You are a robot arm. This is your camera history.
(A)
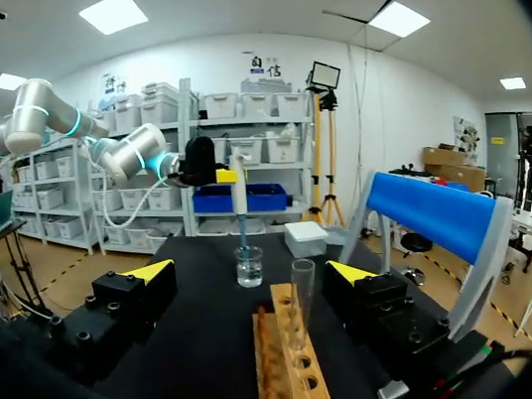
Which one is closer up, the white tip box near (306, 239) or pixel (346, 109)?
The white tip box near (306, 239), by the look of it.

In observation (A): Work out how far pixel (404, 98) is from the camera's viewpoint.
The depth is 240 cm.

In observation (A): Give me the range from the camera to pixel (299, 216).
Depth: 242 cm.

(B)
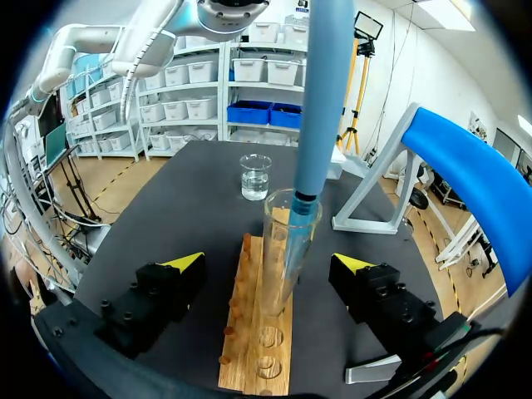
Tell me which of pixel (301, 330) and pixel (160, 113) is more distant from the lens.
Pixel (160, 113), I'd say.

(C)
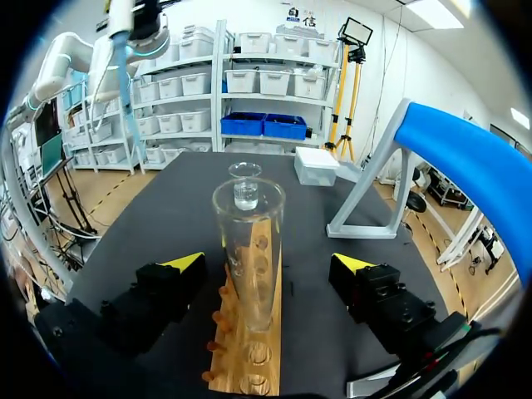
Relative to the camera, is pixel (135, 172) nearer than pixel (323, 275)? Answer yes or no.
no

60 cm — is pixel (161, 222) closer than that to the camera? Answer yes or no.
yes

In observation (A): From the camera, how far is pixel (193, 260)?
It's 58 cm away.

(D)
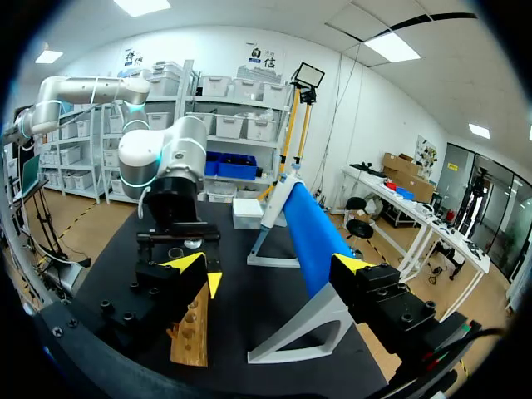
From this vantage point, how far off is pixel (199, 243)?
Close to 49 cm.

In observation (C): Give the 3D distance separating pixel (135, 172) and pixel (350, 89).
I get 319 cm.

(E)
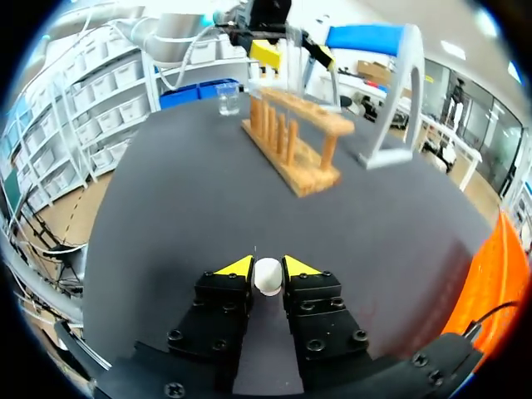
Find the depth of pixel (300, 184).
About 20 cm.

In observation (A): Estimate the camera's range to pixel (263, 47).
I'd estimate 207 cm.

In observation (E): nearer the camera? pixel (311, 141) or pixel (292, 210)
Pixel (292, 210).

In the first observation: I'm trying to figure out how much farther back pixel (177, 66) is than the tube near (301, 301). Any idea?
182 cm farther.

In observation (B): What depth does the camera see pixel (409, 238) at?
31 cm from the camera.

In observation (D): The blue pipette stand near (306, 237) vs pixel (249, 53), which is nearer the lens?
That's the blue pipette stand near (306, 237).

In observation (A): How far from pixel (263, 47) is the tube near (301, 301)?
About 272 cm, straight-line.

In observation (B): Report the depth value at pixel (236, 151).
Roughly 58 cm from the viewpoint.

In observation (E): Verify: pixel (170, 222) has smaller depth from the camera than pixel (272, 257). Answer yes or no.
no

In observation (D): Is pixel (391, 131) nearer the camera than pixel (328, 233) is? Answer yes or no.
no

